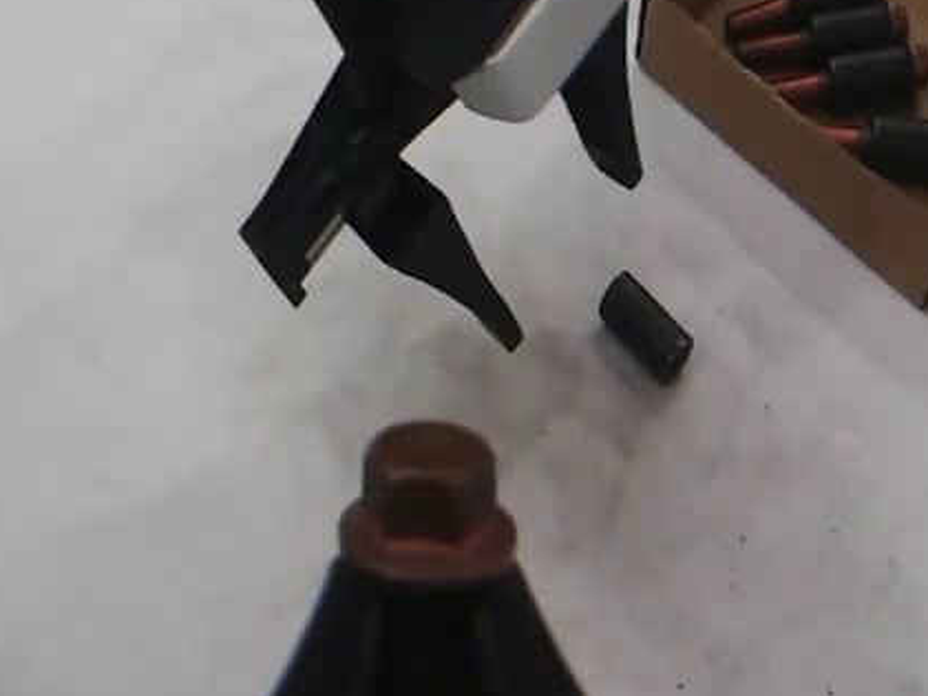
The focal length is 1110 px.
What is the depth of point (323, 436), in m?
0.379
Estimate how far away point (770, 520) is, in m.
0.358
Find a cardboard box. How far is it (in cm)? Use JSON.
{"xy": [783, 155], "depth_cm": 41.6}
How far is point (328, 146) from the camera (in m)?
0.288
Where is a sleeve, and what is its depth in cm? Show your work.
Position in the image: (646, 323)
Endpoints: (608, 289), (683, 368)
Span in pixels = √((683 − 608)² + (368 − 289)²) = 109 px
True span ≈ 3.7 cm
Distance from the camera = focal length × true span ÷ span in pixels = 1110 × 3.7 ÷ 109 = 37.7 cm
